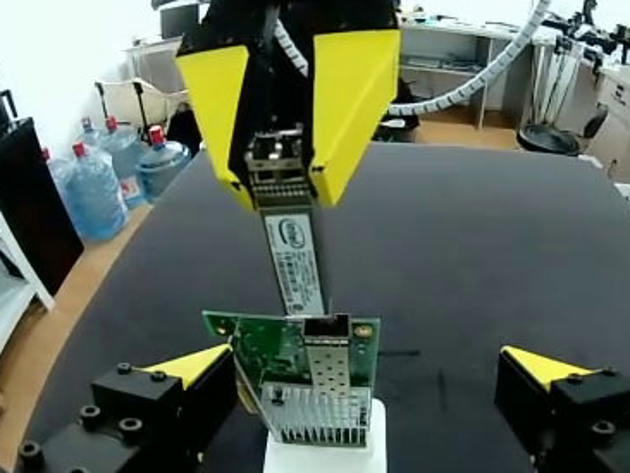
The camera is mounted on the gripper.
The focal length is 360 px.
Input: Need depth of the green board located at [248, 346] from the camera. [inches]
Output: 5.5
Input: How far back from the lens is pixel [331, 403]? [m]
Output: 0.160
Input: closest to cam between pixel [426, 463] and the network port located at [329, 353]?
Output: network port located at [329, 353]
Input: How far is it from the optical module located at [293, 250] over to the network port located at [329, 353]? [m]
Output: 0.045
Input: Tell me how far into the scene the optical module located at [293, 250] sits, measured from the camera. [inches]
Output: 4.3
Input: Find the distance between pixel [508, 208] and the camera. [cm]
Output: 40.7
